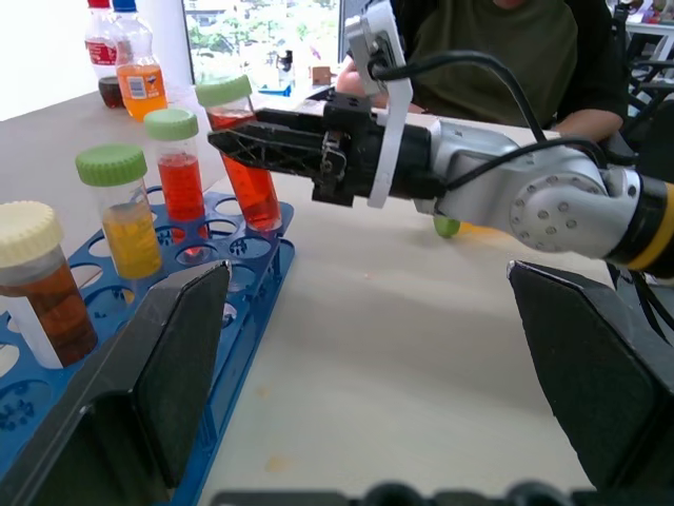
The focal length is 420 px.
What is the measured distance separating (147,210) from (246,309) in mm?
84

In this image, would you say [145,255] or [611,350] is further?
[145,255]

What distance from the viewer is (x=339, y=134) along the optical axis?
242mm

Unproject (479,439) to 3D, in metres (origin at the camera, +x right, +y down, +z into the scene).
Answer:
(0.079, 0.102, 0.227)

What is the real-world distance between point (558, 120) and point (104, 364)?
3.572 ft

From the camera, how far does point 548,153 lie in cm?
24.2

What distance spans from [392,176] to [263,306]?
0.128 meters

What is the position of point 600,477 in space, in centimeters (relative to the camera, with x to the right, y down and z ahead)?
(4.5, 3.8, 7.0)

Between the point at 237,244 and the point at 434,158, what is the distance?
145mm

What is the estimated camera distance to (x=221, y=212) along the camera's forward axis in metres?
0.339

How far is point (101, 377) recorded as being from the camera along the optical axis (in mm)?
60

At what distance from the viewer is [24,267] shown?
0.166 meters

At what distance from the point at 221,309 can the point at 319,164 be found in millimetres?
167

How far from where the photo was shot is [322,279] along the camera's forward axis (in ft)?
1.128

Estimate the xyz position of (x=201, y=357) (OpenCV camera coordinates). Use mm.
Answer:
(-27, 21, 82)

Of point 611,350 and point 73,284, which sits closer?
point 611,350

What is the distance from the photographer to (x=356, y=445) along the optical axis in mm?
225

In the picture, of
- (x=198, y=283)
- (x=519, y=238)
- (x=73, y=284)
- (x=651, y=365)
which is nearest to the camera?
(x=651, y=365)

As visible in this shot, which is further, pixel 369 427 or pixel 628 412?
pixel 369 427

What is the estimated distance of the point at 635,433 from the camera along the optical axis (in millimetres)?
62

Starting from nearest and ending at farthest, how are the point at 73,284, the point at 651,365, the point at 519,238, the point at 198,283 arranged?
the point at 651,365, the point at 198,283, the point at 73,284, the point at 519,238

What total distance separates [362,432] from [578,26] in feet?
3.283

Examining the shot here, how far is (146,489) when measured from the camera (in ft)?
0.218
